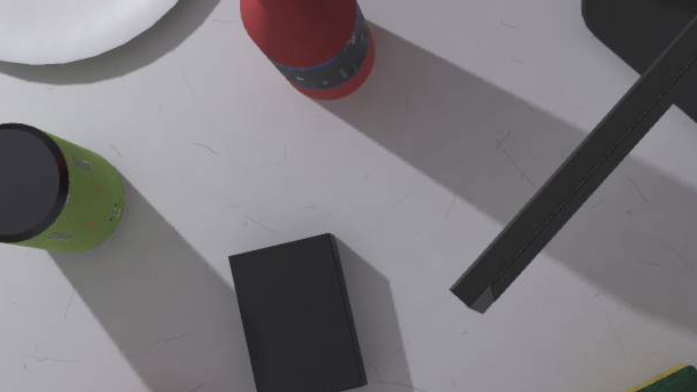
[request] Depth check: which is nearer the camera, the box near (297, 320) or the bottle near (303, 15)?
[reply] the bottle
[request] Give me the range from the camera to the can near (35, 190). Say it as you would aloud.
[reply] seventy-six centimetres
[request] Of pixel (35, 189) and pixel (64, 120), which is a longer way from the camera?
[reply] pixel (64, 120)
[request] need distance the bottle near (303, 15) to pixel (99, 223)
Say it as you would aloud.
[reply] twenty-two centimetres
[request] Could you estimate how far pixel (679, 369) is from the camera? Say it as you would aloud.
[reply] eighty-one centimetres
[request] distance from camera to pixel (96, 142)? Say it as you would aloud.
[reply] eighty-nine centimetres
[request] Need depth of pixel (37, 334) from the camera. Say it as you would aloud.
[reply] eighty-eight centimetres
